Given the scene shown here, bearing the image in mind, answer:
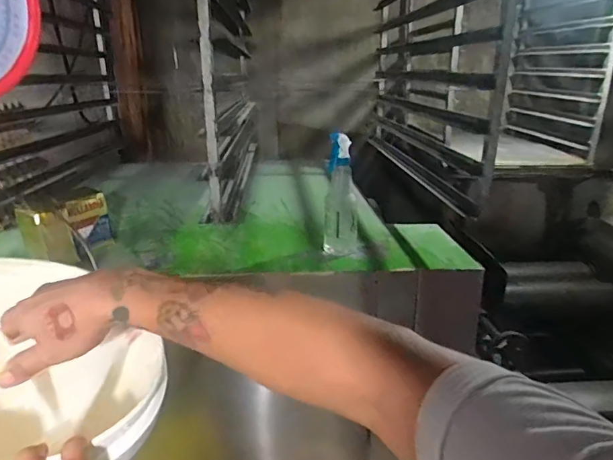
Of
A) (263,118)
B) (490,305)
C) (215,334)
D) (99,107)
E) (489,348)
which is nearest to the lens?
(215,334)

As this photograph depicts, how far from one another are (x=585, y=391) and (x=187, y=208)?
3.760 feet

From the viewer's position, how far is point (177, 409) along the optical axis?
111.6 cm

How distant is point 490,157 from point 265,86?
4.066 feet

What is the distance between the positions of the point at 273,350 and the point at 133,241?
0.744 metres

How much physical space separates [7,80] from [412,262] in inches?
28.38

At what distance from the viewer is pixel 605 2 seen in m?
1.266

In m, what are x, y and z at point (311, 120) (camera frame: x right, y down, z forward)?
(0.020, -0.473, 1.987)

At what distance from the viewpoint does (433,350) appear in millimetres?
324

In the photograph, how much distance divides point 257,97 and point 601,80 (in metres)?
1.236

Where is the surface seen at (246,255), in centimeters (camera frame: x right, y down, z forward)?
(-12.3, 5.1, 93.8)

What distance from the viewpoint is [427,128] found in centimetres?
169.7

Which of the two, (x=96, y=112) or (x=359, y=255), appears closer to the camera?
(x=359, y=255)

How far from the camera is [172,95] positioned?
202.8cm

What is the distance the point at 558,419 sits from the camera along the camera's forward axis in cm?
26.1

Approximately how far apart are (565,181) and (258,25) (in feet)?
3.879

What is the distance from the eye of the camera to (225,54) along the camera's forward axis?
1.499 metres

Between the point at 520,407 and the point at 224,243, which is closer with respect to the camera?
the point at 520,407

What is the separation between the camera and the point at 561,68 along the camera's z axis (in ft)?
4.934

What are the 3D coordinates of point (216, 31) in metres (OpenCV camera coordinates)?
(-0.282, -0.617, 1.429)

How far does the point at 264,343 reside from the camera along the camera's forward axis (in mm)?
349

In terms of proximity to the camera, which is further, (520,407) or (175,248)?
(175,248)

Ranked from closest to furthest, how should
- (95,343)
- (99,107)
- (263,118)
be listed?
(95,343)
(99,107)
(263,118)
